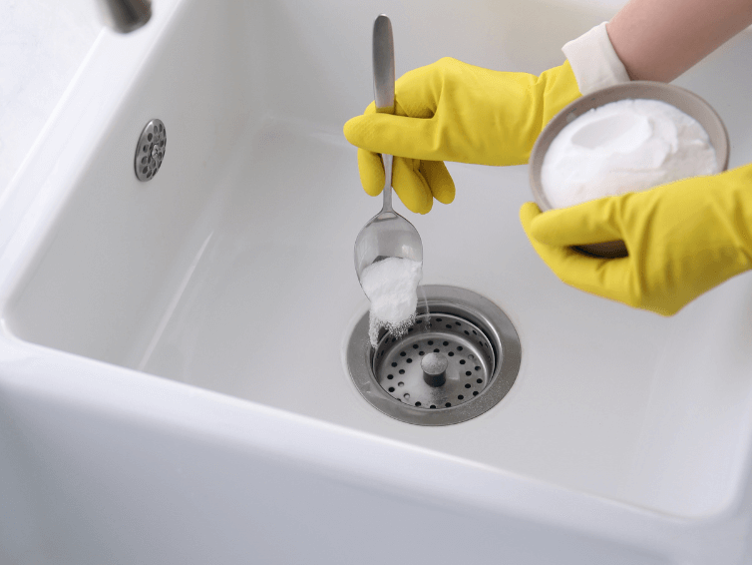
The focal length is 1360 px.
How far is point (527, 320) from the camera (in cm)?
101.3
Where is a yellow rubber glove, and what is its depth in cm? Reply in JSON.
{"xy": [682, 234], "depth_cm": 78.2}
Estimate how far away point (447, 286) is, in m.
1.028
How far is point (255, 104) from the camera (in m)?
1.107
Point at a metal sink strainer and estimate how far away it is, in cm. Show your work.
Pixel: (439, 359)
Endpoints: (355, 383), (517, 337)
Span in pixels = sqrt((517 - 355)^2 + (383 - 337)^2) = 168 px
True span: about 12.3 cm
Depth = focal length * true span / span in pixels = 1360 * 12.3 / 168 = 99.6 cm
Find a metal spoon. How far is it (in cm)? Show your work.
Pixel: (387, 220)
Endpoints: (383, 14), (387, 258)
Span in pixels = sqrt((387 - 383)^2 + (258 - 14)^2) = 244 px
True span: about 17.6 cm
Depth = focal length * true span / span in pixels = 1360 * 17.6 / 244 = 98.1 cm
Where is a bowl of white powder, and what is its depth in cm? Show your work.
Pixel: (624, 147)
Endpoints: (531, 179), (718, 117)
Span in pixels = sqrt((718 - 531)^2 + (179 - 117)^2) = 197 px
True span: about 11.9 cm
Depth = focal length * true span / span in pixels = 1360 * 11.9 / 197 = 82.2 cm
